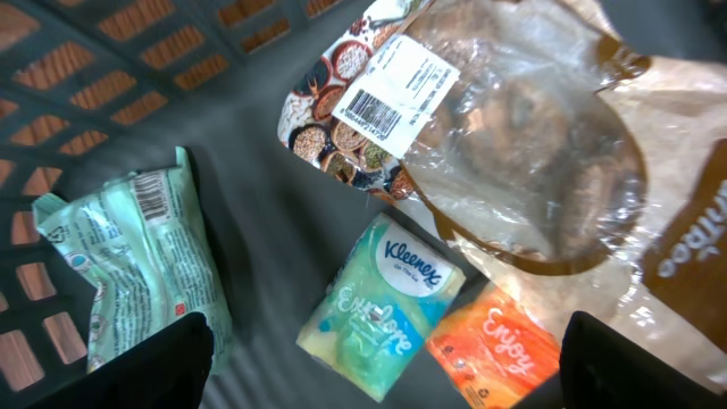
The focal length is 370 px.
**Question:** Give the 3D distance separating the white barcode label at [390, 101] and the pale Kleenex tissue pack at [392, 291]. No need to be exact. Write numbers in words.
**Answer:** Nine centimetres.

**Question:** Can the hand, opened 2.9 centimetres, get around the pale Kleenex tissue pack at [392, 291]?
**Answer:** No.

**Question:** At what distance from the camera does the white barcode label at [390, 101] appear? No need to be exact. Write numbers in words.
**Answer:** Seventeen centimetres.

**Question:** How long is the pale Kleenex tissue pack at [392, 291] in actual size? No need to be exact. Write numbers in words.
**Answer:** Seven centimetres.

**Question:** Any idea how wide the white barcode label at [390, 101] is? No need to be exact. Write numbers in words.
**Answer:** Four centimetres.

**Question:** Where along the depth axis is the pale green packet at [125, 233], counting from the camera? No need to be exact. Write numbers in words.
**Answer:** Eighteen centimetres.

